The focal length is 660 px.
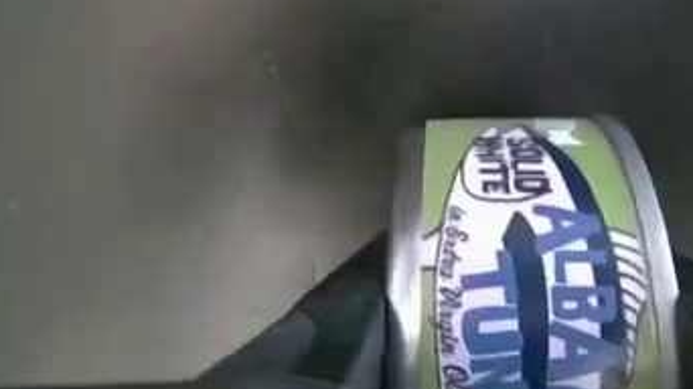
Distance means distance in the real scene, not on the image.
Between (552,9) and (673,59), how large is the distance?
32mm

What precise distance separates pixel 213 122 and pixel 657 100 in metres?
0.10

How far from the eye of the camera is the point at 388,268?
0.08 m

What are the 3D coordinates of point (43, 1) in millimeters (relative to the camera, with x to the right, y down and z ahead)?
(-60, -39, 140)

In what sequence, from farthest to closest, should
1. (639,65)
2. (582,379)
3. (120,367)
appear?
1. (120,367)
2. (639,65)
3. (582,379)

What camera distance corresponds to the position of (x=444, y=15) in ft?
0.45

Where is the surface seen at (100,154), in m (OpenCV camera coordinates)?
(-0.052, -0.009, 0.150)

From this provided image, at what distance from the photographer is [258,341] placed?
69mm

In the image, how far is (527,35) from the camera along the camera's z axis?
0.14 metres

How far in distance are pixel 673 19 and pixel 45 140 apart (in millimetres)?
140

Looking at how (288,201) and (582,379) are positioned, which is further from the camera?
(288,201)

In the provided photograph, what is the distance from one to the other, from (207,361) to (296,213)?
4.2cm

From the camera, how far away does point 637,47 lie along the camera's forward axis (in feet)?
0.46

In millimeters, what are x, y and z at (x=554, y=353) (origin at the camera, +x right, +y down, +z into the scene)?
(23, 18, 72)

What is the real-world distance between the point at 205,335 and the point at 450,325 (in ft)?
0.33

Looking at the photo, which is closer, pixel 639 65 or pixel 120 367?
pixel 639 65

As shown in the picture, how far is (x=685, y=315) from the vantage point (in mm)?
69

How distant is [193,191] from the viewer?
0.15m

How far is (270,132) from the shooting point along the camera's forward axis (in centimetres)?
14.8

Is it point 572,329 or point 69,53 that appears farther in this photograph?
point 69,53

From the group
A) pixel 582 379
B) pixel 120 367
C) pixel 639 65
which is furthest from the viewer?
pixel 120 367

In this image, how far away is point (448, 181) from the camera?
8.5cm

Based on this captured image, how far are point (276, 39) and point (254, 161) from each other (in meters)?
0.03
